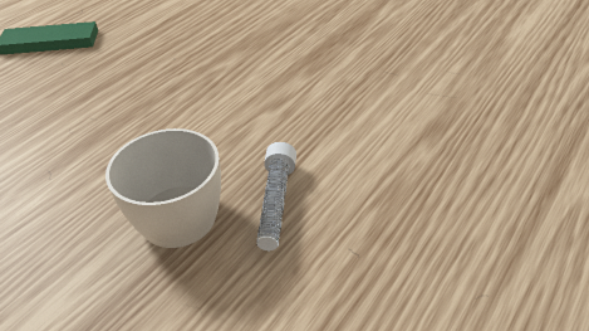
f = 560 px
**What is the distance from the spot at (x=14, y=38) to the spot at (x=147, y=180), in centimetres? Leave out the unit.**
19.3

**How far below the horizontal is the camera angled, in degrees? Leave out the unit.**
43

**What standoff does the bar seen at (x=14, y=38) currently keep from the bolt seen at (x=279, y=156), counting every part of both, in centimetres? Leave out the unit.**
17.7

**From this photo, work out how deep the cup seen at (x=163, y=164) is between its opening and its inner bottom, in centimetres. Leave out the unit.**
3.1

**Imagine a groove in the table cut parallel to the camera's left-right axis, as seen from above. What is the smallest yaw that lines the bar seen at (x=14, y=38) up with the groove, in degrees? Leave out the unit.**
5

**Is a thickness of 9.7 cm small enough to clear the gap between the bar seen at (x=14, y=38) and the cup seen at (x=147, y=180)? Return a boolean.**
true

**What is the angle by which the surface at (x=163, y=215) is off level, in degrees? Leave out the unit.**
86

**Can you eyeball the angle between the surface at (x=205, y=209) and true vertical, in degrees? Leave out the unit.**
9

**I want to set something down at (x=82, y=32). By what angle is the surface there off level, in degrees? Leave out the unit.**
1

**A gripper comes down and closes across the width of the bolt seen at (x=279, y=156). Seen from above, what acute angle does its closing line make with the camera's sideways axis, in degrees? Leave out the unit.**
8

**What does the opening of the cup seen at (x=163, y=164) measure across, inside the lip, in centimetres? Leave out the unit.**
4.5

